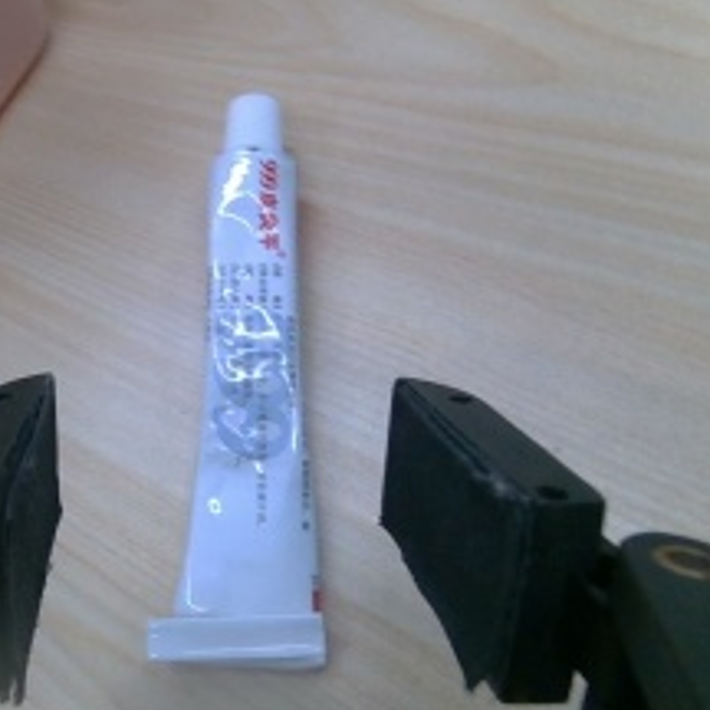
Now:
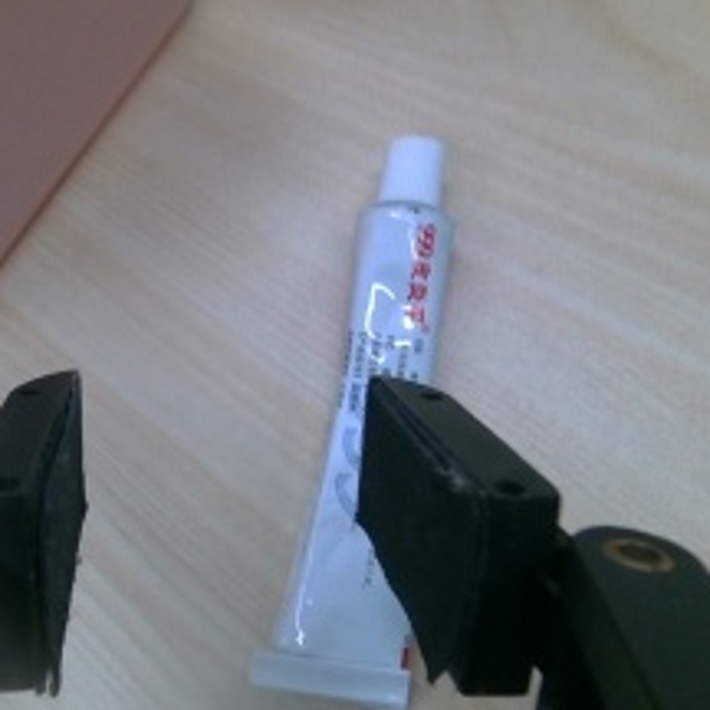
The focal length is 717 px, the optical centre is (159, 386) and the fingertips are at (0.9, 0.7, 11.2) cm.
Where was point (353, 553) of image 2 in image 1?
[240, 492]
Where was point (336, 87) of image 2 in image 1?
[182, 88]
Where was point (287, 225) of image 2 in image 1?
[148, 208]
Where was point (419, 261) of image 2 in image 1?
[265, 193]
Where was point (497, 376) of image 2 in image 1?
[361, 303]
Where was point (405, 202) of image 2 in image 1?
[247, 146]
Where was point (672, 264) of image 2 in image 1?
[507, 179]
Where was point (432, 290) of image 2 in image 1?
[283, 219]
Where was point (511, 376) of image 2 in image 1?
[374, 301]
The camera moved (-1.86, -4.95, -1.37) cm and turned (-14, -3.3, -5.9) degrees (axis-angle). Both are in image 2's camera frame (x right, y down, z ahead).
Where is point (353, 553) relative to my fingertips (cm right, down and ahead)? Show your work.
Match in image 1: (240, 492)
Lens distortion: small
Corrected for the turn = (240, 492) rotated by (14, 3.3, 5.9) degrees = (279, 326)
Disparity in y = 326 - 553 = -227 px
Pixels from centre = 326 - 386 = -60 px
Depth = (focal length * move down - pixels from centre * move ahead) / disparity = (717 * (-4.95) - (-60) * (-1.37)) / (-227) = (-3549.15 - 82.2) / (-227) = -3631.35 / (-227) = 16.0 cm
Right of the camera = (x - centre x) * depth / focal length = (353 - 159) * 16.0 / 717 = 4.3 cm
Down from the camera = (y - centre y) * depth / focal length = (553 - 386) * 16.0 / 717 = 3.7 cm
From the fingertips = (right, down, depth) - fingertips = (4.3, 3.7, 16.0) - (0.9, 0.7, 11.2) = (3.4, 3.0, 4.8) cm
Between the fingers? no
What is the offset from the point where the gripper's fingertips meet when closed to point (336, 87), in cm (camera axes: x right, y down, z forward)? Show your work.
Match in image 1: (182, 88)
Lens distortion: small
Corrected for the turn = (182, 88) rotated by (14, 3.3, 5.9) degrees = (275, -141)
Disparity in y = -141 - 87 = -228 px
Pixels from centre = -141 - 386 = -527 px
Depth = (focal length * move down - pixels from centre * move ahead) / disparity = (717 * (-4.95) - (-527) * (-1.37)) / (-228) = (-3549.15 - 721.99) / (-228) = -4271.14 / (-228) = 18.7 cm
Right of the camera = (x - centre x) * depth / focal length = (336 - 159) * 18.7 / 717 = 4.6 cm
Down from the camera = (y - centre y) * depth / focal length = (87 - 386) * 18.7 / 717 = -7.8 cm
From the fingertips = (right, down, depth) - fingertips = (4.6, -7.8, 18.7) - (0.9, 0.7, 11.2) = (3.7, -8.5, 7.5) cm
Between the fingers? no
